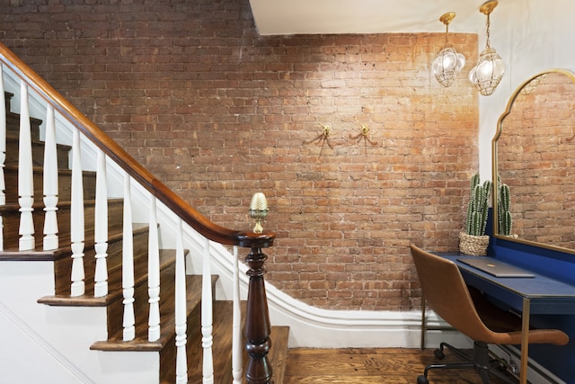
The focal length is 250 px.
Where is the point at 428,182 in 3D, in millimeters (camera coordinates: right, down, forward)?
(1176, -83, 2105)

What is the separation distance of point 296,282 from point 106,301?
1341mm

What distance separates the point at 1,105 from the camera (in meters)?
1.23

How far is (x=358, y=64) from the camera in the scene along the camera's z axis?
6.86ft

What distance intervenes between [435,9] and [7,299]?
123 inches

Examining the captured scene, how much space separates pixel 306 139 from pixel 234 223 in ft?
3.03

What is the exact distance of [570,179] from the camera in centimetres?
152

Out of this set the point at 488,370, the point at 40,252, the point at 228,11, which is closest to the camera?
the point at 40,252

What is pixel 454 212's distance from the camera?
6.91 feet

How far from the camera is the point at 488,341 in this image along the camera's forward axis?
1.42 metres

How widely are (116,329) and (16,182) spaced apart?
1.04 m

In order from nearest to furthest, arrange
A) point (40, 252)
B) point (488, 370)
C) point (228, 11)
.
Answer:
point (40, 252) → point (488, 370) → point (228, 11)

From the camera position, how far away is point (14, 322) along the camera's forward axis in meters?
1.21

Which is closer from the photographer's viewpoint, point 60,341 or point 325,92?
point 60,341

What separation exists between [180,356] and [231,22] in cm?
235

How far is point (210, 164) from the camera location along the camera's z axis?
2109mm

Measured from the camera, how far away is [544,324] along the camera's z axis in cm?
162

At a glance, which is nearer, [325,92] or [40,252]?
[40,252]

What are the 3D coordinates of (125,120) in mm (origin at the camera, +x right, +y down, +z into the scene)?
(-1362, -603, 2113)

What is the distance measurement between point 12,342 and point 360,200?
223cm

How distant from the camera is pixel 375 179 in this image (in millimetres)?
2100

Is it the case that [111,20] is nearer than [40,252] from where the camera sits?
No

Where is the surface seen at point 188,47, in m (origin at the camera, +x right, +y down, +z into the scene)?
(-0.83, -1.21, 2.11)
